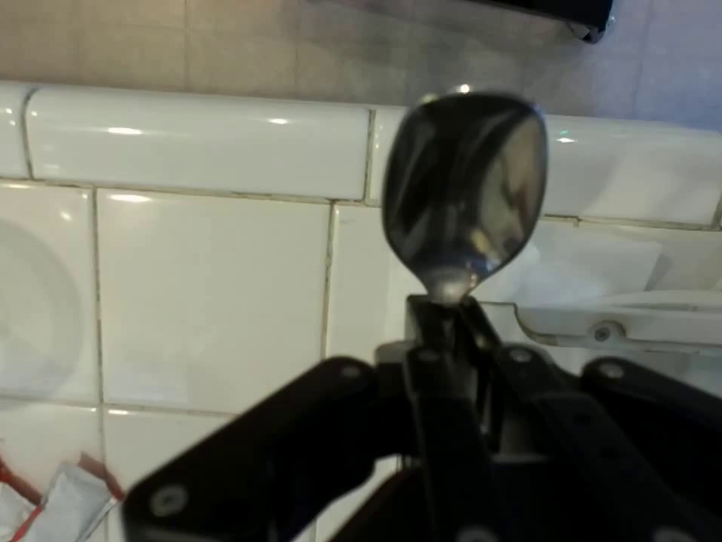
- lens-to-surface at <230, 412> distance: 28 centimeters.
- the surface at <300, 158> z-depth: 25 centimeters.
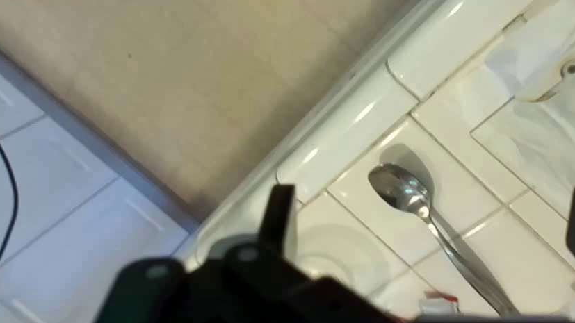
- lens-to-surface at <553, 101> distance: 33 centimeters.
- the surface at <488, 207> z-depth: 42 centimeters.
